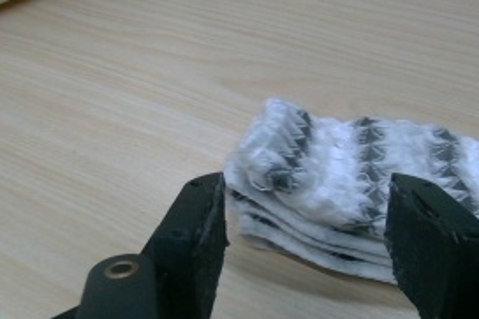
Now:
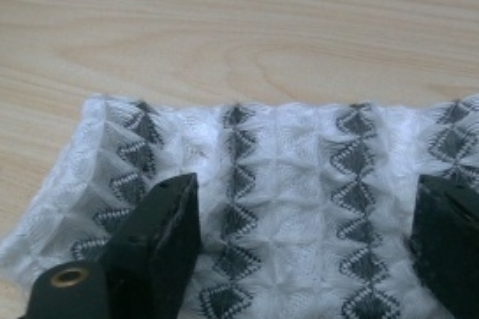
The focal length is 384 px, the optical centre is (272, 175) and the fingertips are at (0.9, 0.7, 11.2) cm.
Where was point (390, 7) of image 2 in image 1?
[474, 86]
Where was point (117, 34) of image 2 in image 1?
[264, 74]
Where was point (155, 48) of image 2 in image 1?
[295, 89]
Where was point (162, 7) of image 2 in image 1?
[298, 60]
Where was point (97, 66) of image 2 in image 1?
[250, 95]
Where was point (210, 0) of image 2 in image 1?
[334, 61]
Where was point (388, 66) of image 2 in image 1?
[474, 128]
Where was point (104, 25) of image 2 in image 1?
[253, 66]
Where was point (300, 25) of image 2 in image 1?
[405, 89]
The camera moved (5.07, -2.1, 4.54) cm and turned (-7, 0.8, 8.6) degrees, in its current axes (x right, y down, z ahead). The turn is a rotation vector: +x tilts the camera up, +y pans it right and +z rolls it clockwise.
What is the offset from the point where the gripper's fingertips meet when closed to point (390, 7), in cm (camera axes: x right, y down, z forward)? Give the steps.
Same point in image 1: (474, 86)
Lens distortion: small
With the camera's turn undone = (474, 86) rotated by (7, -0.8, -8.6) degrees = (456, 5)
Parallax in x = 456 - 390 = 66 px
Pixels from centre = 456 - 272 = 184 px
Depth = (focal length * move right - pixels from centre * move ahead) / parallax = (384 * 5.07 - 184 * 4.54) / 66 = (1946.88 - 835.36) / 66 = 1111.52 / 66 = 16.8 cm
Right of the camera = (x - centre x) * depth / focal length = (390 - 272) * 16.8 / 384 = 5.2 cm
Down from the camera = (y - centre y) * depth / focal length = (7 - 175) * 16.8 / 384 = -7.4 cm
Offset = (right, down, depth) - fingertips = (5.2, -7.4, 16.8) - (0.9, 0.7, 11.2) = (4.3, -8.1, 5.6) cm
Is that point where the fingertips would close? no
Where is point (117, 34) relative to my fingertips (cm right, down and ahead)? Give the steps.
Same point in image 1: (264, 74)
Lens distortion: small
With the camera's turn undone = (264, 74) rotated by (7, -0.8, -8.6) degrees = (239, 25)
Parallax in x = 239 - 117 = 122 px
Pixels from centre = 239 - 272 = -33 px
Depth = (focal length * move right - pixels from centre * move ahead) / parallax = (384 * 5.07 - (-33) * 4.54) / 122 = (1946.88 - (-149.82)) / 122 = 2096.7 / 122 = 17.2 cm
Right of the camera = (x - centre x) * depth / focal length = (117 - 272) * 17.2 / 384 = -6.9 cm
Down from the camera = (y - centre y) * depth / focal length = (34 - 175) * 17.2 / 384 = -6.3 cm
Offset = (right, down, depth) - fingertips = (-6.9, -6.3, 17.2) - (0.9, 0.7, 11.2) = (-7.8, -7.0, 6.0) cm
Is that point where the fingertips would close? no
